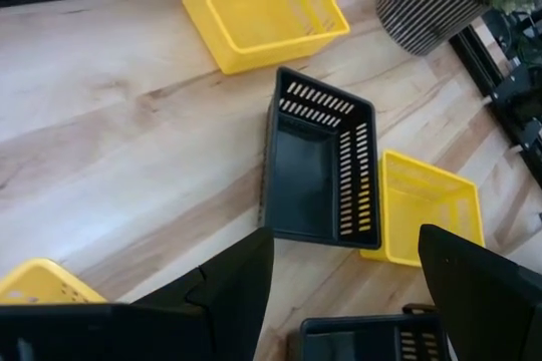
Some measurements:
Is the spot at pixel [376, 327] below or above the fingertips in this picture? Below
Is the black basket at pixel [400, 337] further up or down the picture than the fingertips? Down
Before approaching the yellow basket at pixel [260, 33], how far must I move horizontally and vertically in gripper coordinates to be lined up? Left 0.074 m, up 0.090 m
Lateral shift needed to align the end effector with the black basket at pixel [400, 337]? Right 0.077 m
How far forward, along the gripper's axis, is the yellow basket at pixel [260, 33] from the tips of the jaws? 0.300 m
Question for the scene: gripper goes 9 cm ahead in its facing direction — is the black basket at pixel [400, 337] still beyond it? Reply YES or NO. YES
